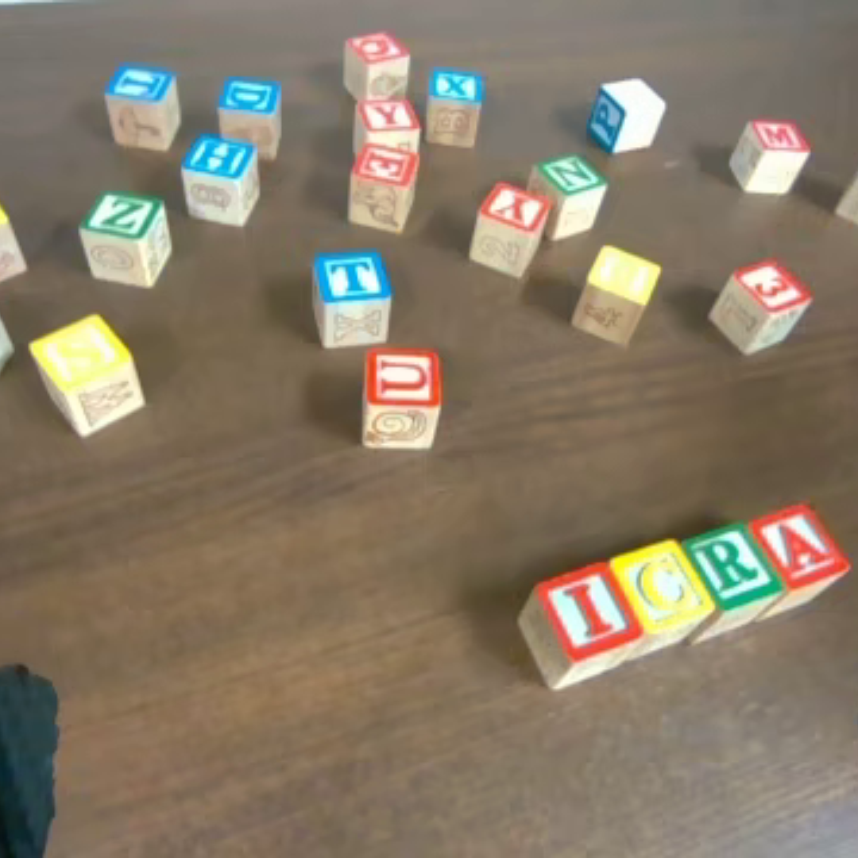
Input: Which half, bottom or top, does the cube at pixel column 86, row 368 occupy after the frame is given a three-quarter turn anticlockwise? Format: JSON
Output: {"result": "top"}
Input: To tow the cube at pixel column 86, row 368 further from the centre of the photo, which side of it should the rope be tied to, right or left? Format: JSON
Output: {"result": "left"}
